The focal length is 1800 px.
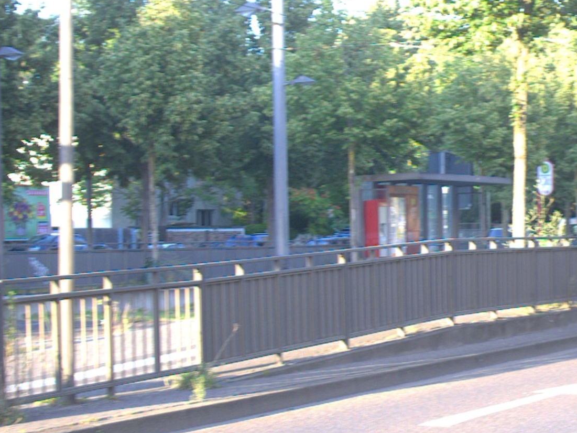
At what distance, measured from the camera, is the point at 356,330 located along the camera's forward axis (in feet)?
56.9

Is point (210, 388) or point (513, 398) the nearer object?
point (210, 388)

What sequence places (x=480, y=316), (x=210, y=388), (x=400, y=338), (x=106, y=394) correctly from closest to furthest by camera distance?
(x=106, y=394) < (x=210, y=388) < (x=400, y=338) < (x=480, y=316)

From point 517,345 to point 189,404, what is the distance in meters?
7.64

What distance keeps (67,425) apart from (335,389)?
136 inches

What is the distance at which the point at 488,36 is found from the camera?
2382cm

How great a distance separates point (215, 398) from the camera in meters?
13.8

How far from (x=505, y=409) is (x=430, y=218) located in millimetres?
36302

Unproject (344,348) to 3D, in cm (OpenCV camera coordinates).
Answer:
(54, 128, 1753)

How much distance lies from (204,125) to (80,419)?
23.9 metres

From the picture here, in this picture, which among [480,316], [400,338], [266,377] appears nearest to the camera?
[266,377]

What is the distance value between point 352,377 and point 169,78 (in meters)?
21.2

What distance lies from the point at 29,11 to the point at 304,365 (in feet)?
121

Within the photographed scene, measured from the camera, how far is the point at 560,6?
23.1m

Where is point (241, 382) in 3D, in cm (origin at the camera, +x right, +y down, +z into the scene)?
(-40, 139, 1520)

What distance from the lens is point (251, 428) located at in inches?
532

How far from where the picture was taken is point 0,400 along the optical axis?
12322 mm

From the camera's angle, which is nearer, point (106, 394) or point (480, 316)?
point (106, 394)

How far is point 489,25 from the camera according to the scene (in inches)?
925

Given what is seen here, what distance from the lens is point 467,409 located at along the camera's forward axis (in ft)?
48.7

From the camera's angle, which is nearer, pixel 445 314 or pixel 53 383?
pixel 53 383

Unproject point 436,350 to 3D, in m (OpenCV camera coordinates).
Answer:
(1.54, 1.40, 18.74)

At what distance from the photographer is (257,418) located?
1392cm
